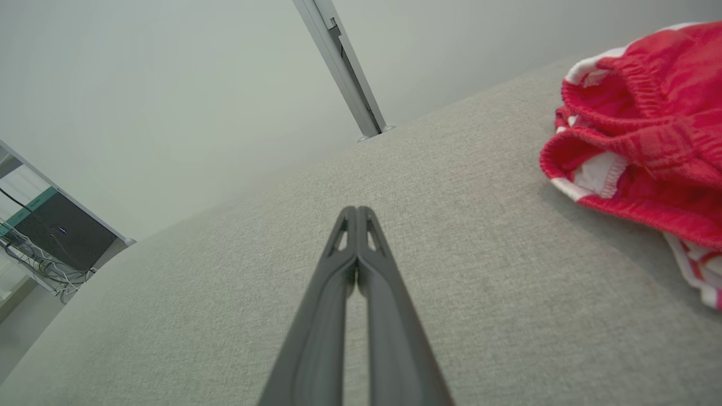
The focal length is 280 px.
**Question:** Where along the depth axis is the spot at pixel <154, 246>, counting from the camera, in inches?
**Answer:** ~18.4 in

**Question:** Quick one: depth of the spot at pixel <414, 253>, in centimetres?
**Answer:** ~19.7 cm

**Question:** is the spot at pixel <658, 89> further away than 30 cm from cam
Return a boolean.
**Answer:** False

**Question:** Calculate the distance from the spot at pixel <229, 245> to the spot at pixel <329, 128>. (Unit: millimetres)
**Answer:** ~453 mm

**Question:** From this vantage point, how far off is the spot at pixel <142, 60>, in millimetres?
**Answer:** ~617 mm

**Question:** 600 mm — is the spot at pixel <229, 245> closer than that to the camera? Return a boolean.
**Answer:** True

